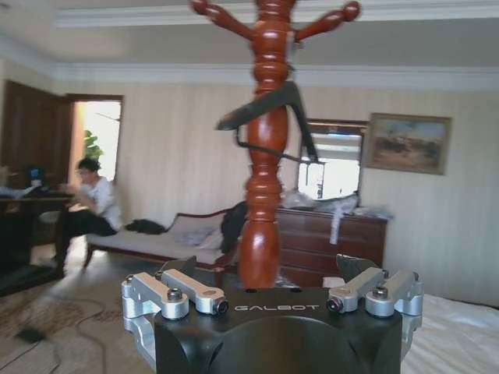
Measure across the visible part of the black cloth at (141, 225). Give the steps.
Actual size ≈ 46.4 cm
Edges: (129, 223), (166, 230)
Apparent size = √((166 - 129)² + (230 - 223)²) = 38 px
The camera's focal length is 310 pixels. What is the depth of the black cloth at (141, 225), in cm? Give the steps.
Distance from the camera = focal length · actual size / apparent size = 310 · 46.4 / 38 = 378.5 cm
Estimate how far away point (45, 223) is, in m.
3.183
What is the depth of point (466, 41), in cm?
268.8
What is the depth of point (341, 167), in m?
3.447
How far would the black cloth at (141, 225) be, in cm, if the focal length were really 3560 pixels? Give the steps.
Distance from the camera = focal length · actual size / apparent size = 3560 · 46.4 / 38 = 4346.9 cm
